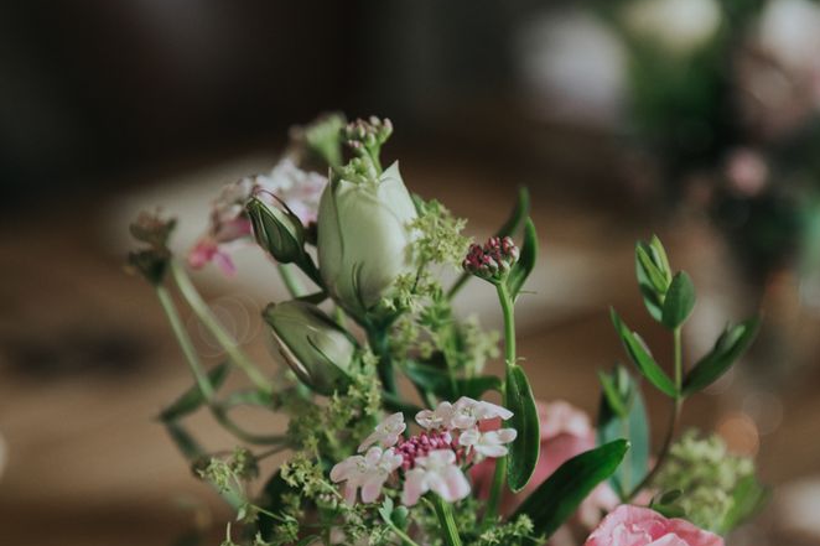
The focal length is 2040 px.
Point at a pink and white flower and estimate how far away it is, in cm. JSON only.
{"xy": [238, 219], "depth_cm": 50.9}
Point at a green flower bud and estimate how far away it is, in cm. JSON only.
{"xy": [364, 238], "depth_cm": 46.5}
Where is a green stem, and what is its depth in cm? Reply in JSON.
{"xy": [505, 398], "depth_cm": 47.6}
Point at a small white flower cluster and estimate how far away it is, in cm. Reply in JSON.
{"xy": [426, 452], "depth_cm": 44.5}
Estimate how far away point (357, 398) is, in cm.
48.0
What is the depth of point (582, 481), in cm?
48.9
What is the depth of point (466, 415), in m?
0.452
